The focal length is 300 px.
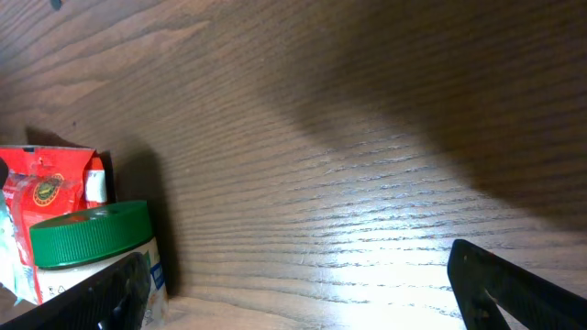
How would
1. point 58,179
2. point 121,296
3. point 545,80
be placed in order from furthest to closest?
point 58,179
point 545,80
point 121,296

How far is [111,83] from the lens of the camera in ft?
0.705

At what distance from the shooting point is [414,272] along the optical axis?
0.452 ft

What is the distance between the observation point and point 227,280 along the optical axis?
19.3 centimetres

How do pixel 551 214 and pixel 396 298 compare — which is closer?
pixel 551 214

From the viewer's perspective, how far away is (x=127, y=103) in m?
0.210

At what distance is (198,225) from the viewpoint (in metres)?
0.196

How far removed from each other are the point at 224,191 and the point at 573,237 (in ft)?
0.534

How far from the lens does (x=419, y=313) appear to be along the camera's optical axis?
13.9 cm

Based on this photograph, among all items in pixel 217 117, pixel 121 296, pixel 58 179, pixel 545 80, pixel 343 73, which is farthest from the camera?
pixel 58 179

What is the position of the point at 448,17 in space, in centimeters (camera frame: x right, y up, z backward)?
(6.2, 5.7, -11.6)

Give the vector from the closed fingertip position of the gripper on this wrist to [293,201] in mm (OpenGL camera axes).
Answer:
(2, 15, -66)

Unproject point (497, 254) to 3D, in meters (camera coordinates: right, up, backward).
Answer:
(0.085, -0.037, -0.121)

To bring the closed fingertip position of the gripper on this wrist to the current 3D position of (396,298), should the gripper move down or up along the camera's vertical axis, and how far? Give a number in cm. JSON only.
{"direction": "down", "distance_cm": 3.0}

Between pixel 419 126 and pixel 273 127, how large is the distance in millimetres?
72

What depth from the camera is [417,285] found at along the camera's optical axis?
13.8 centimetres

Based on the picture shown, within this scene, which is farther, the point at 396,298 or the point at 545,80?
the point at 396,298

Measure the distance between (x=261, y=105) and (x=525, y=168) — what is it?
4.73 inches

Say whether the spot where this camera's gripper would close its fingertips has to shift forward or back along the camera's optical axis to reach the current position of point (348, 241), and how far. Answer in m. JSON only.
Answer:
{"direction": "forward", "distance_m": 0.055}

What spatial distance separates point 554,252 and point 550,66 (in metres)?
0.069

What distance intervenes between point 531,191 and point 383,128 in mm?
60

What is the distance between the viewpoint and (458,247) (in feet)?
0.296

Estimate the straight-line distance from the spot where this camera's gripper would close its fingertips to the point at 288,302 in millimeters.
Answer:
91

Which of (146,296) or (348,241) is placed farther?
(348,241)

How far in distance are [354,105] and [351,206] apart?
1.92 inches

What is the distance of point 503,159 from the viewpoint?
0.115 metres

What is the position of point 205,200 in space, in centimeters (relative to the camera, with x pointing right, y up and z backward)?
(-5.4, -2.3, -19.0)
